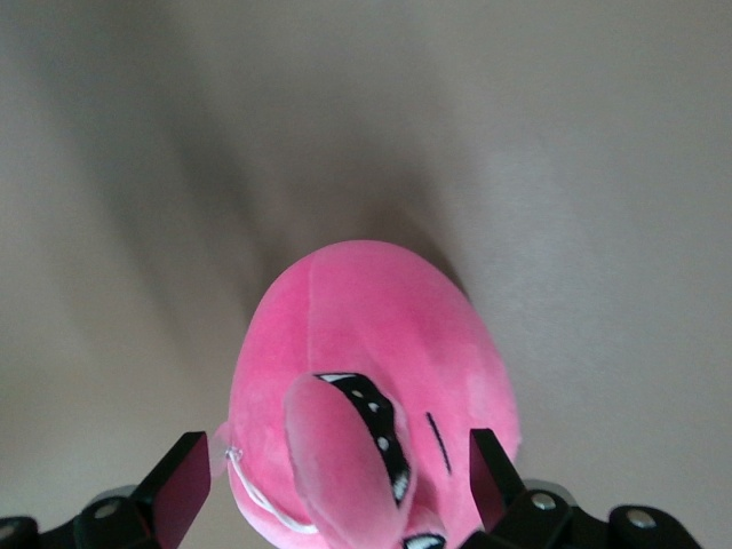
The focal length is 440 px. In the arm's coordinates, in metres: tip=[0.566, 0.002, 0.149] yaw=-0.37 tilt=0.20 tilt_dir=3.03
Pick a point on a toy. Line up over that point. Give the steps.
Toy: pixel (370, 368)
Spot straight below the gripper: (339, 437)
Error right in the image ≈ 0.008 m
Error up in the image ≈ 0.018 m
Image right, in the arm's axes = (cos(yaw), sin(yaw)) = (cos(-0.37), sin(-0.37)) = (0.932, -0.362)
Image up, in the arm's axes = (-sin(yaw), cos(yaw)) = (0.362, 0.932)
Move = error right · image right + error up · image up = 0.008 · (0.932, -0.362) + 0.018 · (0.362, 0.932) = (0.014, 0.014) m
New position = tip + move = (0.566, 0.002) + (0.014, 0.014) = (0.580, 0.016) m
Distance to move = √(0.014² + 0.014²) = 0.01980 m
Lined up before moving (within 0.02 m)? 0.01980 < 0.02, so yes
